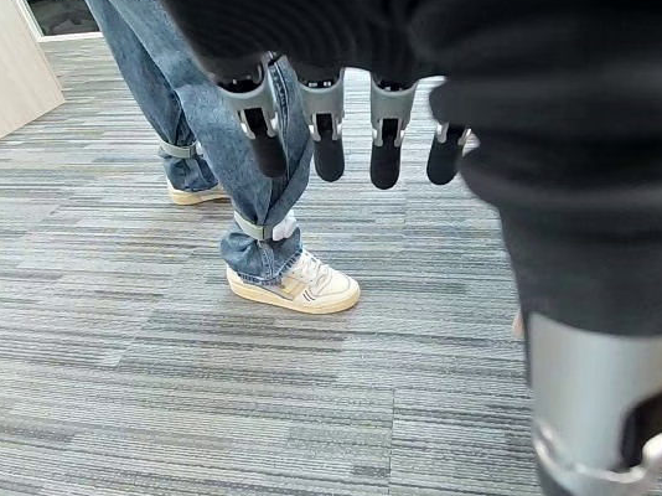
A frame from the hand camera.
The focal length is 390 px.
Query: depth check: the spot at column 107, row 216 beyond the spot at column 331, row 278? Answer yes or no.
Result: Yes.
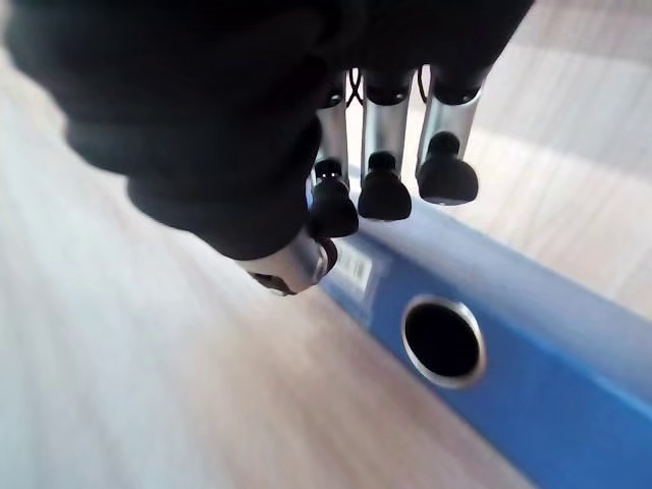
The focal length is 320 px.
Query: depth check: the spot at column 462, row 58 beyond the spot at column 448, row 126? Answer yes or no.
Result: No.
